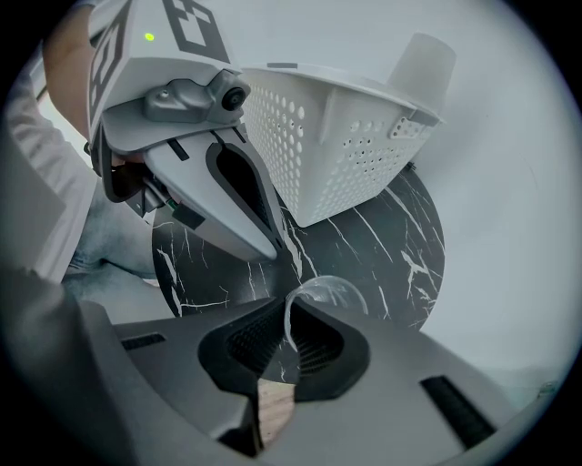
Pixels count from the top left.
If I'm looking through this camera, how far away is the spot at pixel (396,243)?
25.3 centimeters.

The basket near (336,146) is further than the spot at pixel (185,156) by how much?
2.6 centimeters.

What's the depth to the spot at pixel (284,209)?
26.9 centimeters.

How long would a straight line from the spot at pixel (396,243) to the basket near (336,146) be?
26.0 centimeters.

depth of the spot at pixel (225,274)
21.2 centimeters.

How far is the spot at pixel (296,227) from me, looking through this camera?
25.4 centimeters.

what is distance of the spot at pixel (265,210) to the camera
11.5 centimeters.

